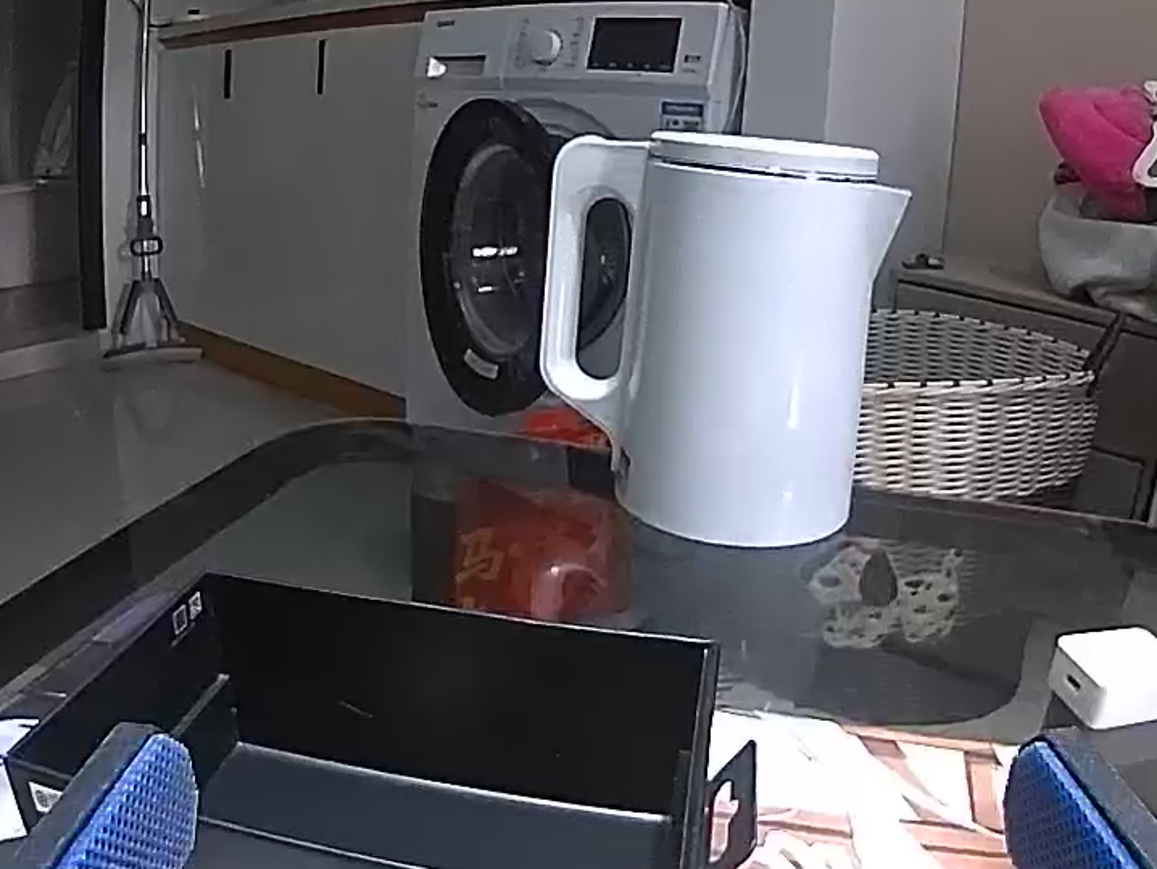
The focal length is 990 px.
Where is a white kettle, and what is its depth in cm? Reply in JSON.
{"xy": [729, 410], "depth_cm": 54.3}
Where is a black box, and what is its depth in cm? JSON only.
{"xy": [452, 818], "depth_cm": 31.6}
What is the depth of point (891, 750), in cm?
37.0
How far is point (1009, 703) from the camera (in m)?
0.407
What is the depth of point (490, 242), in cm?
161.6
